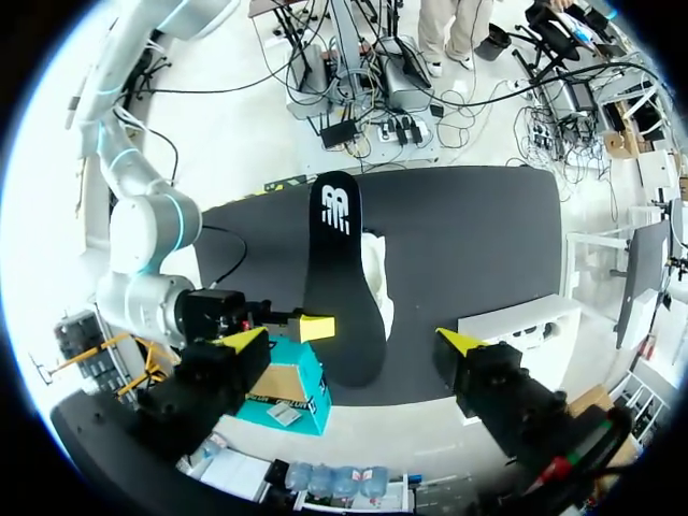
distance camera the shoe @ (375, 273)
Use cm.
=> 49 cm.
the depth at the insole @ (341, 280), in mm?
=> 246 mm.
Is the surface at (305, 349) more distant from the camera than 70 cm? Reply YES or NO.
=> NO.
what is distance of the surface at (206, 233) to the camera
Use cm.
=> 63 cm.
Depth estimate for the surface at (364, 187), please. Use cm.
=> 55 cm.
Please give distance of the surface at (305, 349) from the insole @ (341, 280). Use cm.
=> 37 cm.
